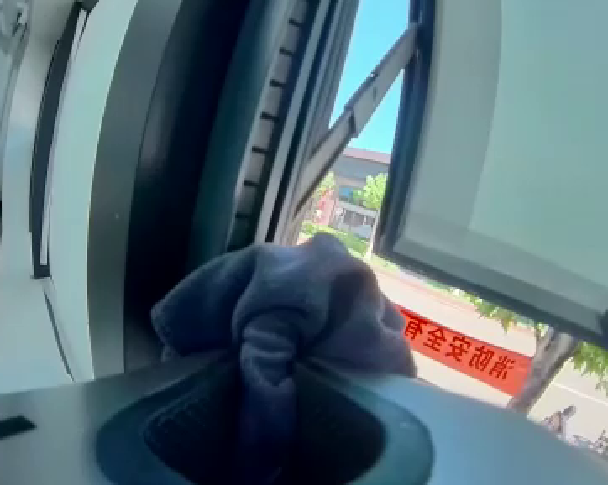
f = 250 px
Q1. Say the depth of the spot at (235, 37). I need it in m.
A1. 0.095 m

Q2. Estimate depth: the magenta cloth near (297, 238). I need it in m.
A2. I'd need a view that shows the magenta cloth, and this one doesn't.

